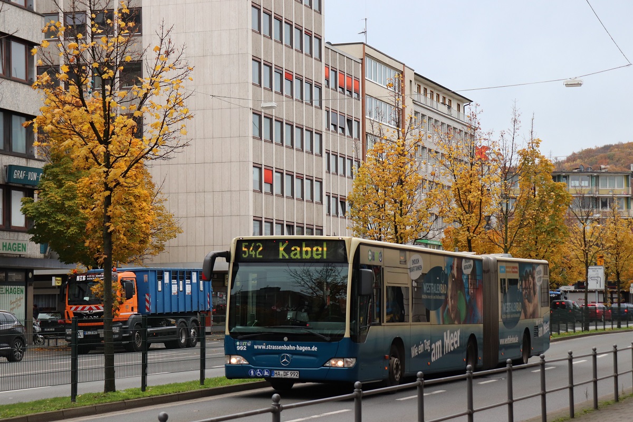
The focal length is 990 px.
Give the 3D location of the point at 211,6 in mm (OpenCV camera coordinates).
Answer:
(-6331, -12374, 59562)

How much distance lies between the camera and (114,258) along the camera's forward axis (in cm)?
4350

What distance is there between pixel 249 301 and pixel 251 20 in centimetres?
4433

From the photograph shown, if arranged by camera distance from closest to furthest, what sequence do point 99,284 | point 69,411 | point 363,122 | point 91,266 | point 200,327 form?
point 69,411, point 200,327, point 99,284, point 91,266, point 363,122

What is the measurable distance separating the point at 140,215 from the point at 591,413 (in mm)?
32470

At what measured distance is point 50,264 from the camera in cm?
4438

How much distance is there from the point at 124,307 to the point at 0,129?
979 centimetres

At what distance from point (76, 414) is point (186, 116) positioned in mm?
6165

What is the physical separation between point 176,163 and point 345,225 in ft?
55.8

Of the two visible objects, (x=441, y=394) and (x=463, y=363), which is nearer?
(x=441, y=394)

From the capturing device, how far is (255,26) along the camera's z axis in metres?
60.4

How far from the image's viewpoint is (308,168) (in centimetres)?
6719

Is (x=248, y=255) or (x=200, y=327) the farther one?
(x=200, y=327)

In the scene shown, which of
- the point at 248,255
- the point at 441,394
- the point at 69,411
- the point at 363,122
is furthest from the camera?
the point at 363,122

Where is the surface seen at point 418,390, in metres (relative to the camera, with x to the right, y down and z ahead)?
(0.98, 1.72, 9.47)

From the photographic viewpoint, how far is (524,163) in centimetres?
4297

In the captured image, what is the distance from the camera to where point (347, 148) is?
73.1 m

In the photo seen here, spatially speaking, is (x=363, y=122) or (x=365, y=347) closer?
(x=365, y=347)

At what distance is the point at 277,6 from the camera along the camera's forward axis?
208 ft

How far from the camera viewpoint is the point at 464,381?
10242 millimetres

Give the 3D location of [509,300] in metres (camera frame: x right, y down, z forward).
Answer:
(5.07, 2.35, 25.83)

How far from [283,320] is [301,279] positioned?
0.78m

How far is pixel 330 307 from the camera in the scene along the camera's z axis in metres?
17.0
